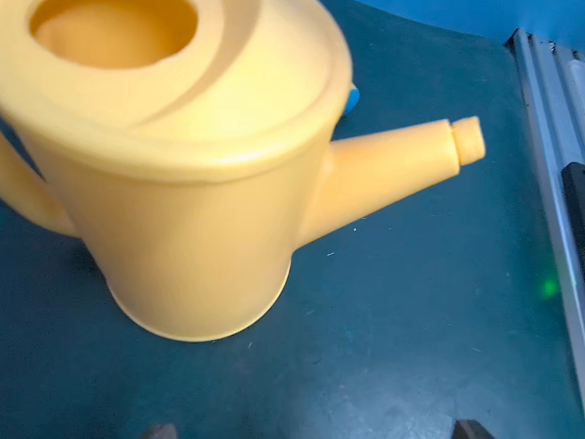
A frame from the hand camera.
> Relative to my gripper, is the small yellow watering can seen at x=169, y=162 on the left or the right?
Left.
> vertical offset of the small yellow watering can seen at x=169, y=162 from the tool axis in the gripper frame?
6.6 centimeters up.
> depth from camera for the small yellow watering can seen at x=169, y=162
7.0 centimeters.
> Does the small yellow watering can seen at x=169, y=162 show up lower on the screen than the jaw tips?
No.
